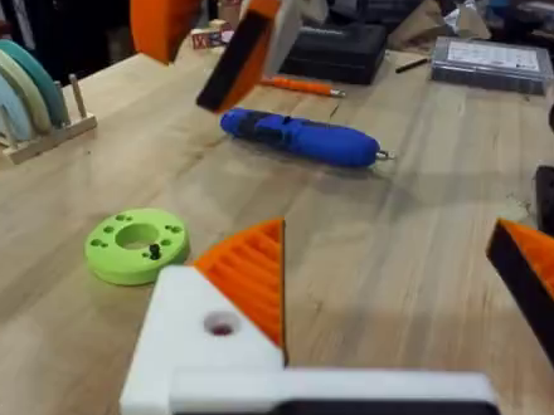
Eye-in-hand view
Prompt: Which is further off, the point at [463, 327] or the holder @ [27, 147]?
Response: the holder @ [27, 147]

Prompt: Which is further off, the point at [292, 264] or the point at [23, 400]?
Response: the point at [292, 264]

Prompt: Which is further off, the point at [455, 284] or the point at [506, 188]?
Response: the point at [506, 188]

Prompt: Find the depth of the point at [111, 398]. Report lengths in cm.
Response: 31 cm

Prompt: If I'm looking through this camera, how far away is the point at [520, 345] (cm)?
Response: 35 cm

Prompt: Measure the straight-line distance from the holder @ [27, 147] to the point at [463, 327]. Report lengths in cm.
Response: 52 cm

